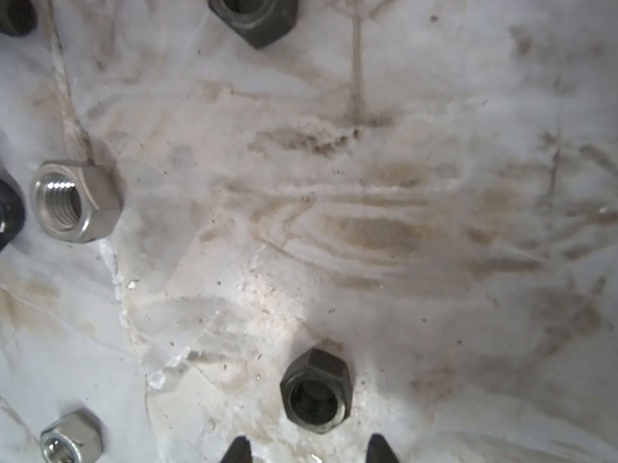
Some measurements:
If the photo were flipped upside down, which of the black nut @ 261,19 or the silver nut @ 75,197 would end up nearer the bottom edge?

the black nut

Once the image is turned upside down by a half-turn rotation, is the black nut @ 261,19 on the left or right of the silver nut @ 75,197?

left

Suppose the silver nut @ 75,197 leans over sideways onto the black nut @ 261,19. Which side of the silver nut @ 75,197 should be propped, left or right, camera's view?

right

